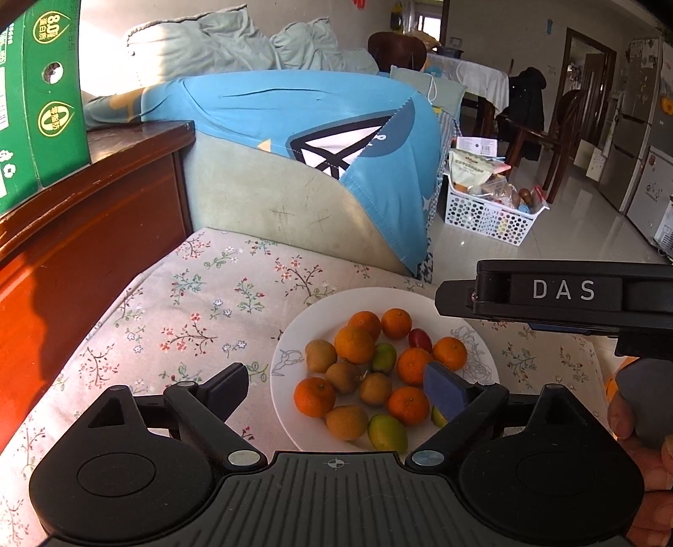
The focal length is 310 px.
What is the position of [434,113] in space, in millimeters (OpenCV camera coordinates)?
(98, -180, 271)

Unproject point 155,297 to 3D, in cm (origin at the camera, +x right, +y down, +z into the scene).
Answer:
(-20.6, 0.7, 31.3)

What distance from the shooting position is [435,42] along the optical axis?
167.9 centimetres

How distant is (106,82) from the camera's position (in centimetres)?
39.2

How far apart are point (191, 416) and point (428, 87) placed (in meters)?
1.812

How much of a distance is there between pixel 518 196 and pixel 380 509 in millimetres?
1331

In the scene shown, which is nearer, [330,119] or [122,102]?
[330,119]

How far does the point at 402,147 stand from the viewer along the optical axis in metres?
0.279

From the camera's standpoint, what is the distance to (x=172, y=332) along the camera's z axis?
28.7cm

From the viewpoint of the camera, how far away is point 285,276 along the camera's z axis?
0.355 metres

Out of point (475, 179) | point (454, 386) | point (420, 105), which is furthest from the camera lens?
point (475, 179)

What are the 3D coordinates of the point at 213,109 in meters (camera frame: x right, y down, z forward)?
(-0.148, -0.217, 0.309)

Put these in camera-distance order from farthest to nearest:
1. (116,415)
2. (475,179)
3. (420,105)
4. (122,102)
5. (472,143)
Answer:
(472,143), (475,179), (122,102), (420,105), (116,415)

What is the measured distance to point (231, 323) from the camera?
0.302 meters

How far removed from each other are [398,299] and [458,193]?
92.2 centimetres

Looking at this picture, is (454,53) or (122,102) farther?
(454,53)

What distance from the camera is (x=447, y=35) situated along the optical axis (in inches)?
117.83

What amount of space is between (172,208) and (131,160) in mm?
113

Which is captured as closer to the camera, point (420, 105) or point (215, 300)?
point (420, 105)

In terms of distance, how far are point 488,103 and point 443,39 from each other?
2398 millimetres

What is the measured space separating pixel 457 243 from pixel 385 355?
98.0 centimetres

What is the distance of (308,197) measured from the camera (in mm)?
347

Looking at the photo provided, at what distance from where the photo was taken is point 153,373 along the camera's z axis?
9.87 inches
